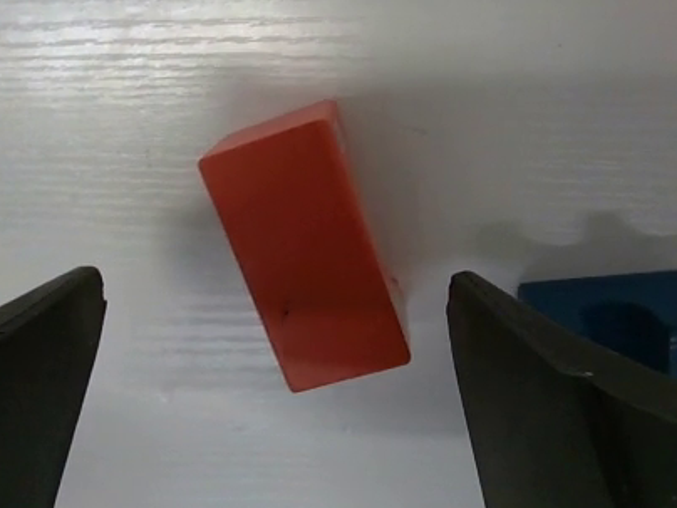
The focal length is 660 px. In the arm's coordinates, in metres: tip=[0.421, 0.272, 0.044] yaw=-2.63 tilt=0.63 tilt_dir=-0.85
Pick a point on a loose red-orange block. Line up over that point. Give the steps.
Loose red-orange block: at (304, 245)
Spot straight below the gripper: (272, 287)
Error right in the picture ~ 0.008 m
Error up in the picture ~ 0.012 m
Picture right, in the arm's axes = (cos(yaw), sin(yaw)) = (cos(-2.63), sin(-2.63)) = (-0.872, -0.490)
Picture up, in the arm's axes = (-sin(yaw), cos(yaw)) = (0.490, -0.872)
Move = error right * picture right + error up * picture up = 0.008 * (-0.872, -0.490) + 0.012 * (0.490, -0.872) = (-0.001, -0.014) m
Target = tip + move = (0.421, 0.272) + (-0.001, -0.014) = (0.420, 0.258) m
Length of the move = sqrt((-0.001)**2 + (-0.014)**2) = 0.014 m
Already lined up (within 0.02 m)? 0.014 < 0.02, so yes
